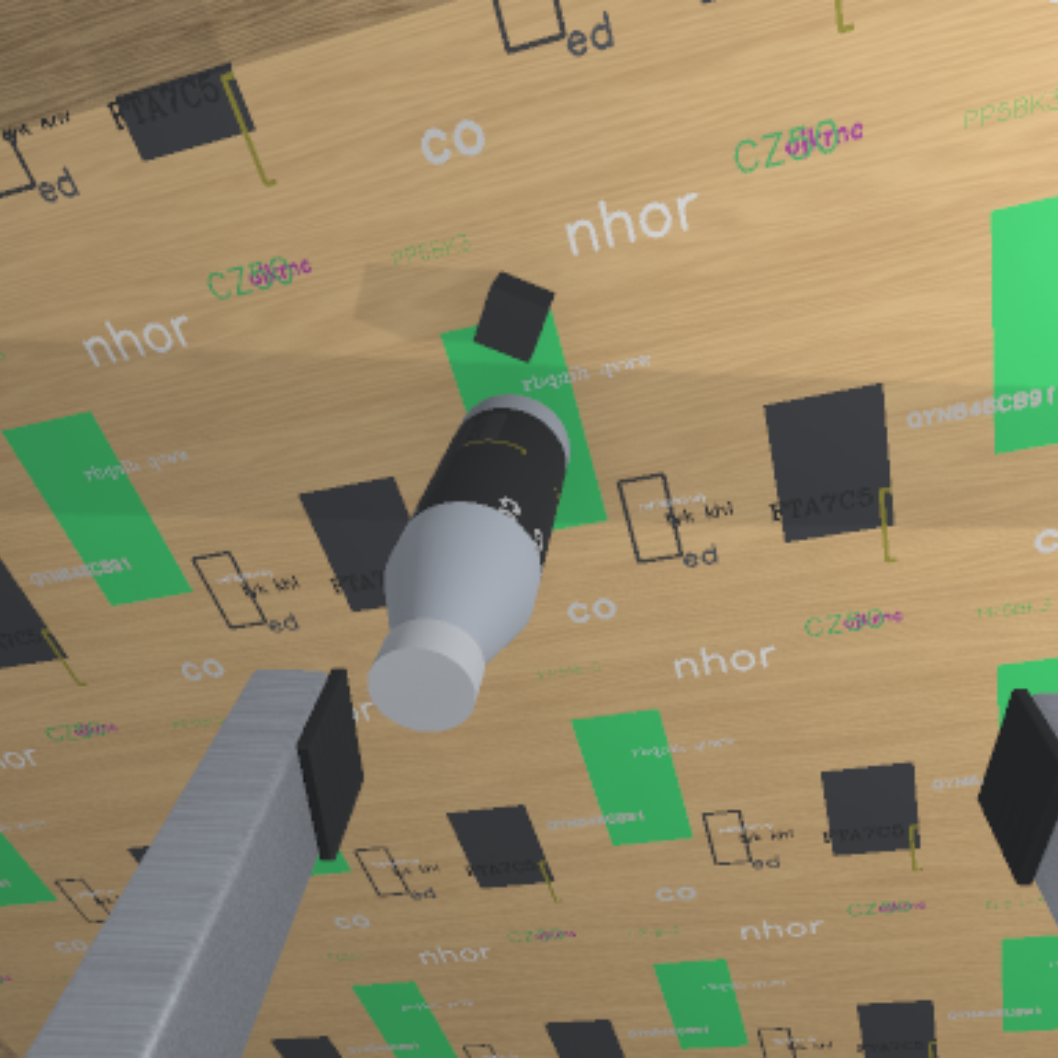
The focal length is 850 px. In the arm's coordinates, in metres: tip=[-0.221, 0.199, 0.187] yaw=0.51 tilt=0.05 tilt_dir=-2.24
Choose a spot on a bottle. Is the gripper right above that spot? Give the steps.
Bottle: at (469, 560)
Spot straight below the gripper: (672, 305)
Error right in the image ≈ -0.057 m
Error up in the image ≈ -0.045 m
Image right, in the arm's axes = (cos(yaw), sin(yaw)) = (cos(0.51), sin(0.51)) = (0.873, 0.488)
Image up, in the arm's axes = (-sin(yaw), cos(yaw)) = (-0.488, 0.873)
Move = error right · image right + error up · image up = -0.057 · (0.873, 0.488) + (-0.045) · (-0.488, 0.873) = (-0.028, -0.067) m
Target = tip + move = (-0.221, 0.199) + (-0.028, -0.067) = (-0.249, 0.132) m
Distance to move = √((-0.028)² + (-0.067)²) = 0.073 m
Lined up (within 0.02 m)? 0.073 ≥ 0.02, so no
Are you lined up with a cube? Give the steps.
Cube: at (513, 318)
Spot straight below the gripper: (672, 305)
Error right in the image ≈ -0.059 m
Error up in the image ≈ 0.000 m
Image right, in the arm's axes = (cos(yaw), sin(yaw)) = (cos(0.51), sin(0.51)) = (0.873, 0.488)
Image up, in the arm's axes = (-sin(yaw), cos(yaw)) = (-0.488, 0.873)
Move = error right · image right + error up · image up = -0.059 · (0.873, 0.488) + 0.000 · (-0.488, 0.873) = (-0.052, -0.029) m
Target = tip + move = (-0.221, 0.199) + (-0.052, -0.029) = (-0.273, 0.170) m
Distance to move = √((-0.052)² + (-0.029)²) = 0.060 m
Lined up (within 0.02 m)? 0.060 ≥ 0.02, so no
